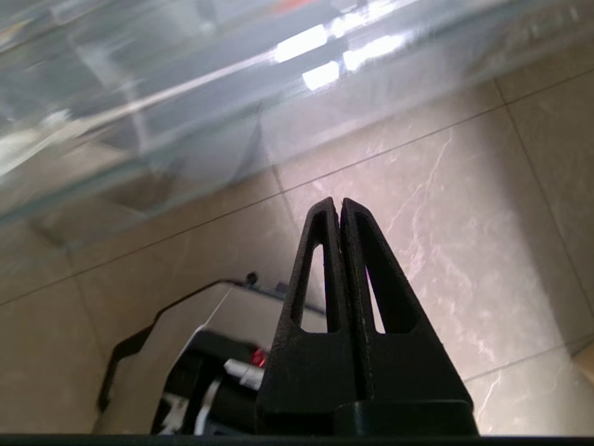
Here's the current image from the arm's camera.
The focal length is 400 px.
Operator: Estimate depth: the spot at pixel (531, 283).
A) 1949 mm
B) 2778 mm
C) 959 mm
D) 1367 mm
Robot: C) 959 mm
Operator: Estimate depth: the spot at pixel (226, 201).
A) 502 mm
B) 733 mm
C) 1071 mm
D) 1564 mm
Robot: C) 1071 mm
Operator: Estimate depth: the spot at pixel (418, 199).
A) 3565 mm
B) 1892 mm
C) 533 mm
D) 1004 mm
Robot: D) 1004 mm
